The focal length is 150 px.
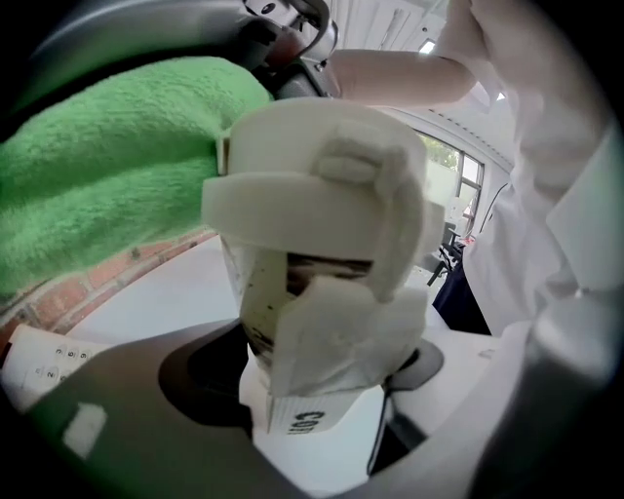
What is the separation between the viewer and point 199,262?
30.0 cm

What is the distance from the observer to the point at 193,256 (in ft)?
1.048

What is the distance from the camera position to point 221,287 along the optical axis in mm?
239

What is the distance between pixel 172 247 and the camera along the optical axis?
30.2 centimetres

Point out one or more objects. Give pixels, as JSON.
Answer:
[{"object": "drink container", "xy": [322, 185]}]

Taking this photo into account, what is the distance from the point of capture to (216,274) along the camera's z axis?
27.4 cm

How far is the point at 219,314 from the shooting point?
18.5 centimetres

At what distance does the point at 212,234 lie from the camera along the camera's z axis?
17.97 inches

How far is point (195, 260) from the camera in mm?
306
